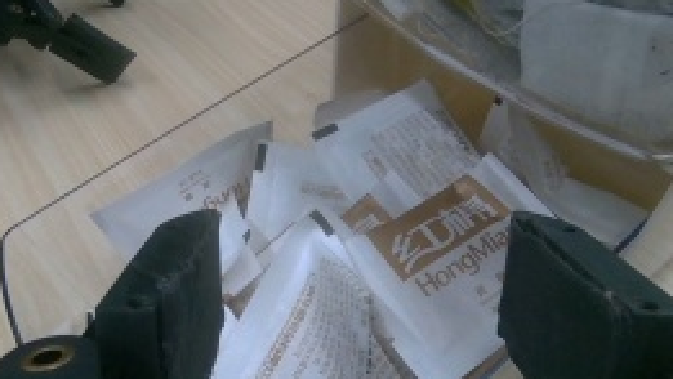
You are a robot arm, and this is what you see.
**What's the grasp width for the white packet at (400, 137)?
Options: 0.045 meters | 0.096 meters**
0.045 meters

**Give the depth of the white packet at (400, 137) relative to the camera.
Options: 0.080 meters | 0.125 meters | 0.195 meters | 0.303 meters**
0.195 meters

